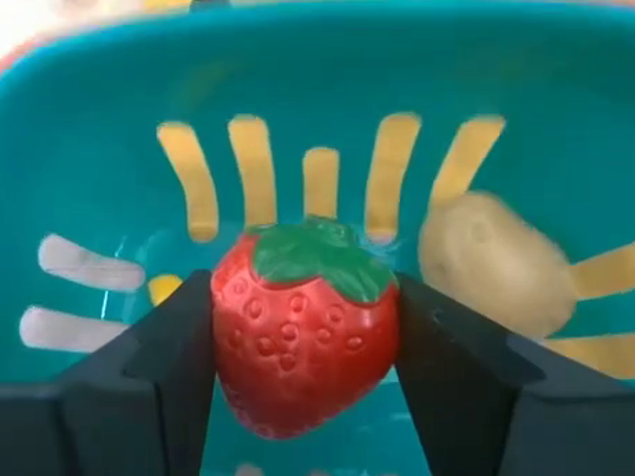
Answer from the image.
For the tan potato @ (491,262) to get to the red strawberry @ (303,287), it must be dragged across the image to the left.
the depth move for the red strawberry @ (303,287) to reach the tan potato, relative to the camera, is farther
